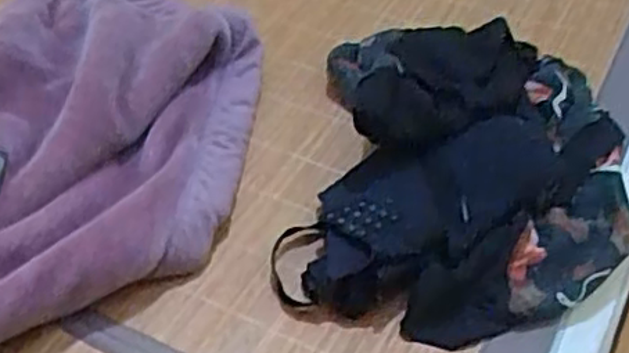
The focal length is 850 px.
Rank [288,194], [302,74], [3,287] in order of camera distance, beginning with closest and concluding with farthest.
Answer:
[3,287] → [288,194] → [302,74]

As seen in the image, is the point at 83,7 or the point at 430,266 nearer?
the point at 430,266

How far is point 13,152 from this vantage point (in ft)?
2.277

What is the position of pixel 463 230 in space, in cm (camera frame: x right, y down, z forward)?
(11.7, 4.2, 67.0)

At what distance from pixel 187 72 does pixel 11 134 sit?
0.191 metres

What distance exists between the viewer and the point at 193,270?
2.248ft

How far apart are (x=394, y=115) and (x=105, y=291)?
11.39 inches

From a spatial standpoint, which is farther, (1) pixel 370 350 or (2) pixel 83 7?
(2) pixel 83 7

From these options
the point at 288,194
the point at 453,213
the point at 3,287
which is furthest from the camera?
the point at 288,194

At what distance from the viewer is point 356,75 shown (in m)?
0.806

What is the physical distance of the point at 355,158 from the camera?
2.542ft

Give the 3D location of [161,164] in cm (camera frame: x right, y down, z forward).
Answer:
(-13.4, -1.1, 73.8)

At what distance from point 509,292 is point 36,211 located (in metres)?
0.373

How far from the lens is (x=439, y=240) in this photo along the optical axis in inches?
26.00

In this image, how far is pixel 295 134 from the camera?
2.676ft

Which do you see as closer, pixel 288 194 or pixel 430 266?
pixel 430 266

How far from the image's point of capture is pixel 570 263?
0.674 meters

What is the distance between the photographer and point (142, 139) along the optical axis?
751 mm

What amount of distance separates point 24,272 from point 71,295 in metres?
0.039

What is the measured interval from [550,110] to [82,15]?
0.510 m

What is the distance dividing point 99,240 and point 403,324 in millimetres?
237

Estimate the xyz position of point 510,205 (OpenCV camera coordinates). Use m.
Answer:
(0.158, 0.023, 0.690)

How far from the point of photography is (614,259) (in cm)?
68.0
